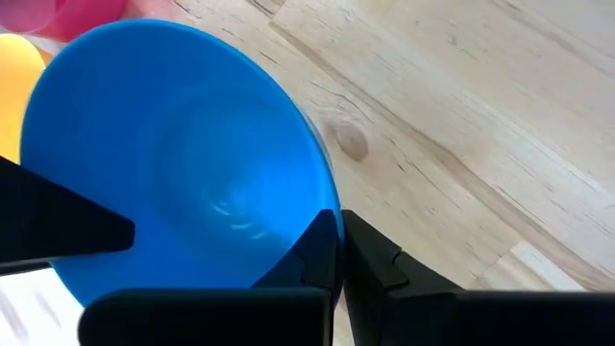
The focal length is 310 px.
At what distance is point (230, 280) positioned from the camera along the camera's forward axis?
142 mm

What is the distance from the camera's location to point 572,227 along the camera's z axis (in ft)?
0.533

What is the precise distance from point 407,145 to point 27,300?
1.278 ft

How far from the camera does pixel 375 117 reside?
198mm

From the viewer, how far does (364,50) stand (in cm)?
20.2

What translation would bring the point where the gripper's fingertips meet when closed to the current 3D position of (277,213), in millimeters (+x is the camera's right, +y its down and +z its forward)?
(-25, -2, 30)

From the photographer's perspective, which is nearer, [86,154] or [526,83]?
[86,154]

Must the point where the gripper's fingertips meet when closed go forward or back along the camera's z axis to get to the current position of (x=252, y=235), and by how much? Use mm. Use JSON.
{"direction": "forward", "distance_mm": 35}

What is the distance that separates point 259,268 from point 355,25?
0.164 m

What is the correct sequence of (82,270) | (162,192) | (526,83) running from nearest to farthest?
1. (82,270)
2. (162,192)
3. (526,83)

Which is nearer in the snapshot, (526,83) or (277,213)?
(277,213)

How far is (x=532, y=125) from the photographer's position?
170 millimetres

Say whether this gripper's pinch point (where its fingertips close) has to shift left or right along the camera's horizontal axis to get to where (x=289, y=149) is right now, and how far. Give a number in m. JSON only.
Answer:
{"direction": "left", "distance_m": 0.018}

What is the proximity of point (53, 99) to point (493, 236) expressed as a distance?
0.703 ft

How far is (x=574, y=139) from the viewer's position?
0.163 m

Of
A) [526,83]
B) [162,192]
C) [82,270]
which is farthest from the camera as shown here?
[526,83]

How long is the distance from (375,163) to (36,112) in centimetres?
16.5

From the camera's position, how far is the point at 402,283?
0.198 ft

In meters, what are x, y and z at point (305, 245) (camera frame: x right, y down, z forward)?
(-0.001, 0.017, 0.078)

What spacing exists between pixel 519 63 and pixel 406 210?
0.103 meters

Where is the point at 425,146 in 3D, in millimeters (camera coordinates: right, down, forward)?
(70, -18, 188)

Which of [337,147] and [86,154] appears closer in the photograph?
[86,154]

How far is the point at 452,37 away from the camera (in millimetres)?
185

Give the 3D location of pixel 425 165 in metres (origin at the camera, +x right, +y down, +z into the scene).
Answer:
(0.070, -0.006, 0.188)

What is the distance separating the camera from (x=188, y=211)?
0.149 metres

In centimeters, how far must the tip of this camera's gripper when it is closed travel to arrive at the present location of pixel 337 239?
2.6

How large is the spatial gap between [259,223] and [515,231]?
0.460 ft
